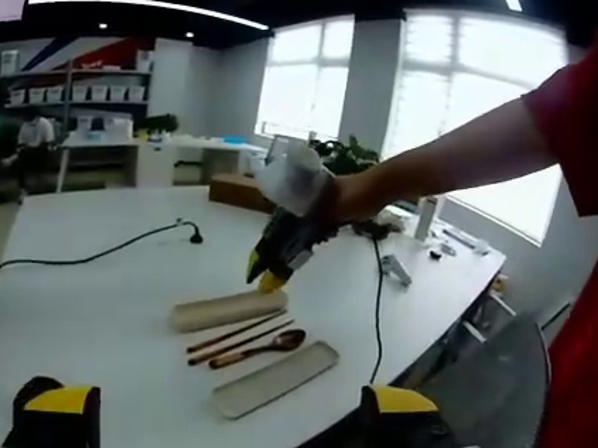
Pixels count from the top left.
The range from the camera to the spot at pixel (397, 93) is 2.91 meters.
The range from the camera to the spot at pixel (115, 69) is 3.46 meters.
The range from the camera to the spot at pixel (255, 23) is 4.10 meters.
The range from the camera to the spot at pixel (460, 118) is 2.46 meters.
